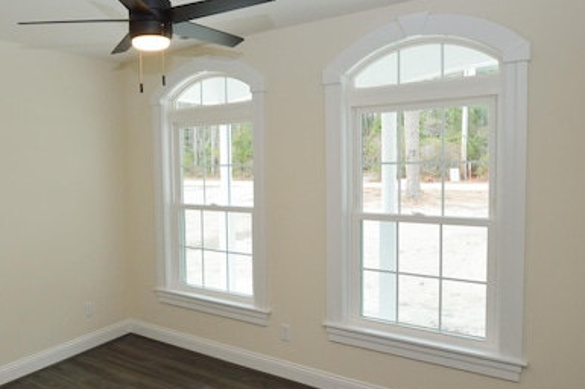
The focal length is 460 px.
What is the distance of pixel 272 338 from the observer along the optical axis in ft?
12.1

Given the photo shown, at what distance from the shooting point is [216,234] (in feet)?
13.2

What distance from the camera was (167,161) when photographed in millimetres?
4139

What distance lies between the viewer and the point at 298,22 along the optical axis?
10.9ft

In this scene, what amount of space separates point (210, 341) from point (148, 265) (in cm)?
95

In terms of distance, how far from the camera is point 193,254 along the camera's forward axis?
4.20 metres

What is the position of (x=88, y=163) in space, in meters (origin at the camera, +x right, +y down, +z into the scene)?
(-1.87, -0.28, 3.99)

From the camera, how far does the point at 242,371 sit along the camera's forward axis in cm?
373

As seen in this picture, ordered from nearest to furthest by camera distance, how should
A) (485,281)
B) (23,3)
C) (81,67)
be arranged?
(23,3)
(485,281)
(81,67)

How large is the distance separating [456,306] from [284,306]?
46.9 inches

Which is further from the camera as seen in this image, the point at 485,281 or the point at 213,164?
the point at 213,164

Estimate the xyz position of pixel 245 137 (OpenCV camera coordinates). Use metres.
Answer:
(-0.40, -0.47, 3.80)

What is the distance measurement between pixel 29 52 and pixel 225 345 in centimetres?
292

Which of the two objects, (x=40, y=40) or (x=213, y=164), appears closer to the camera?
(x=40, y=40)

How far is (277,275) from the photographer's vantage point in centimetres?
363

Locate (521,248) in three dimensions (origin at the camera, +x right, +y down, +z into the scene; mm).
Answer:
(1260, 301, 2859)

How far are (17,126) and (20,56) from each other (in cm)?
56

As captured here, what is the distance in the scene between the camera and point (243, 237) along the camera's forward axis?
3.89 meters

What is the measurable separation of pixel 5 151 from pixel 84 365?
1.89 metres

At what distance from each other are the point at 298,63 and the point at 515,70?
135 centimetres

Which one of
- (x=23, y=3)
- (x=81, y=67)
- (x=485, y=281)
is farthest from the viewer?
(x=81, y=67)

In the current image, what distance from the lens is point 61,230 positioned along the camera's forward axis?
12.4 ft

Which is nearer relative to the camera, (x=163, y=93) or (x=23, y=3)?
(x=23, y=3)
